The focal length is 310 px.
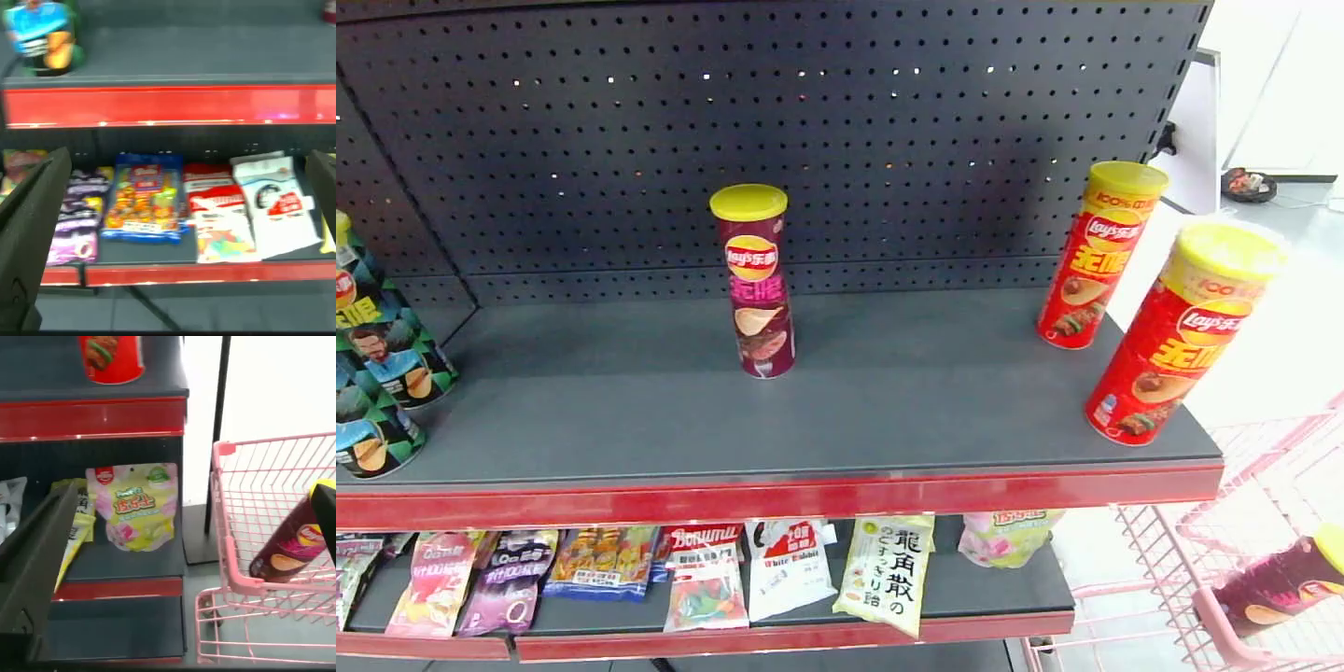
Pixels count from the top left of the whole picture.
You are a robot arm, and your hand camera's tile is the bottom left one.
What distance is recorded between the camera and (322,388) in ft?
7.16

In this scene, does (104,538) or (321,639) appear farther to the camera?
(321,639)

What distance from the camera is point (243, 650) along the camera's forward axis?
1011 millimetres

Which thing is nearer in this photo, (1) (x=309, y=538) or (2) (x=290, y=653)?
(1) (x=309, y=538)

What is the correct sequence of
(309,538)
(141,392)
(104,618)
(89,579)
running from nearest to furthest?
1. (141,392)
2. (309,538)
3. (89,579)
4. (104,618)

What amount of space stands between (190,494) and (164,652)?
0.78 metres

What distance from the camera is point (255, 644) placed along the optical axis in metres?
1.01

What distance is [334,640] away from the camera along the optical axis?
103.3cm

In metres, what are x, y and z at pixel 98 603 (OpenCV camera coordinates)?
(-0.228, 0.326, 1.007)

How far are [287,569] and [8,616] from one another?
0.45m

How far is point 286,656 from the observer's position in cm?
100.7

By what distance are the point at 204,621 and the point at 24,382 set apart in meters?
0.92

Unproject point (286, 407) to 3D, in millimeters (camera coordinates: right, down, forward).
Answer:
(789, -642, 2039)

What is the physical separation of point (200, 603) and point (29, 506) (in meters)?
0.62

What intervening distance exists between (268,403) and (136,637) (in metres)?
1.75

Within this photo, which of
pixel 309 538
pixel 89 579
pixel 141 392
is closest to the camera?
pixel 141 392

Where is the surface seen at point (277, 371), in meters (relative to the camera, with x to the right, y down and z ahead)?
(0.831, -1.010, 2.329)

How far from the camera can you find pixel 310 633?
3.452 ft

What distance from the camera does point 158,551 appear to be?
683 millimetres

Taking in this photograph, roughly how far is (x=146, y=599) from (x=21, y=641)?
99.5 cm

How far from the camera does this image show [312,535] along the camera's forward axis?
399 mm

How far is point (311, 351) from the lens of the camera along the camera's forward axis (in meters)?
2.54

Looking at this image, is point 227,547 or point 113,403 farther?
point 227,547
